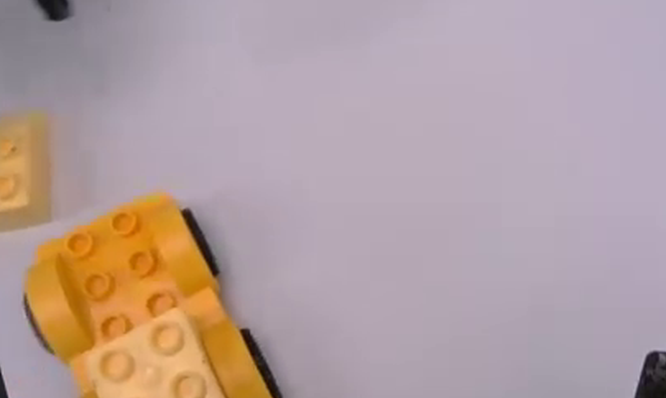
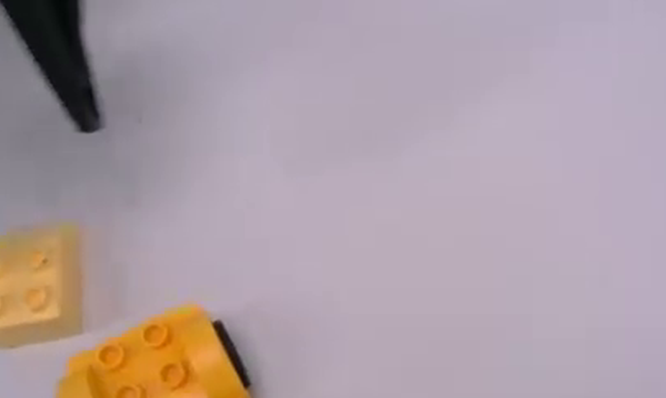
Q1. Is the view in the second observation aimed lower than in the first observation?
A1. no

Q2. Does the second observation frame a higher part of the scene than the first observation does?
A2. yes

